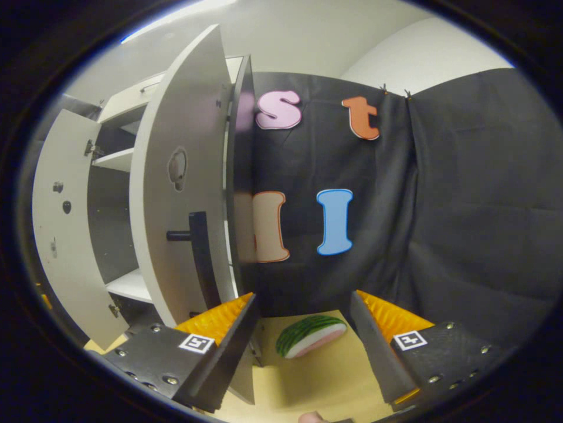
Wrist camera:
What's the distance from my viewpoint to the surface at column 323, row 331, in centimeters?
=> 55.5 cm
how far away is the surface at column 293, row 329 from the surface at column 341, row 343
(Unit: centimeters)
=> 20.4 cm
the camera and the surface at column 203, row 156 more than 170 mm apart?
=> yes
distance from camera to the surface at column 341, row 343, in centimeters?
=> 53.7 cm
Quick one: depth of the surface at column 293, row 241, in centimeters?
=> 77.1 cm
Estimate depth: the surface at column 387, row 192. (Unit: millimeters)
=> 758 mm
